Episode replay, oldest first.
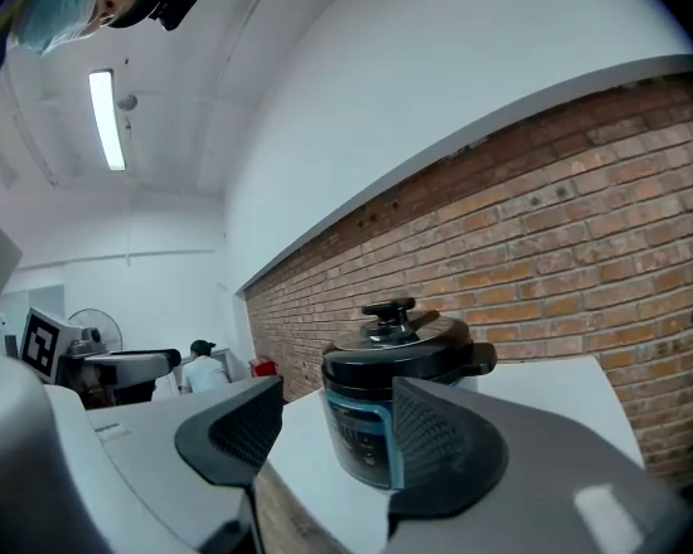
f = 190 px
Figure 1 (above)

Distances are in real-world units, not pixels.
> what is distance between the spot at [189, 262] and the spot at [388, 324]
About 9.9 feet
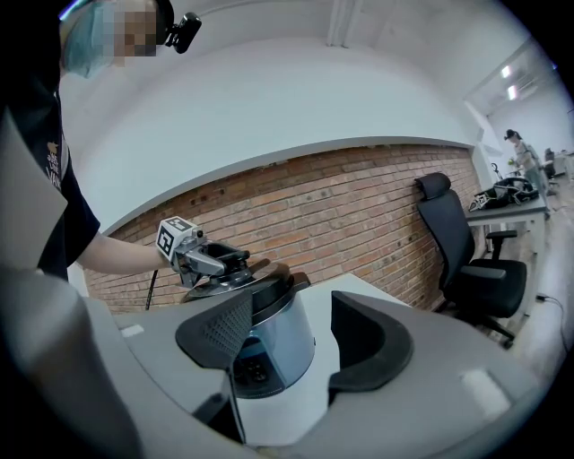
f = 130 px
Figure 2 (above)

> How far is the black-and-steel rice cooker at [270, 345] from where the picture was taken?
About 0.5 feet
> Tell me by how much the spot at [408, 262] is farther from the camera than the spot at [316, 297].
About 0.5 feet
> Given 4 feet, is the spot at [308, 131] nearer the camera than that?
Yes
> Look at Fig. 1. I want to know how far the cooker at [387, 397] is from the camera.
About 0.6 feet
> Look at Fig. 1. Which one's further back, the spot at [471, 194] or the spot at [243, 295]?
The spot at [243, 295]
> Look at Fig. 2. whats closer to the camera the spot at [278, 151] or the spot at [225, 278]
The spot at [225, 278]
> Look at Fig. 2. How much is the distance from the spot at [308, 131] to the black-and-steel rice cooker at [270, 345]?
About 2.6 feet
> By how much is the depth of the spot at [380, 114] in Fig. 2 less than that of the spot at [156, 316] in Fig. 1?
3.7 feet
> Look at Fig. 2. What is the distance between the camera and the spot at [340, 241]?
About 2.3 feet
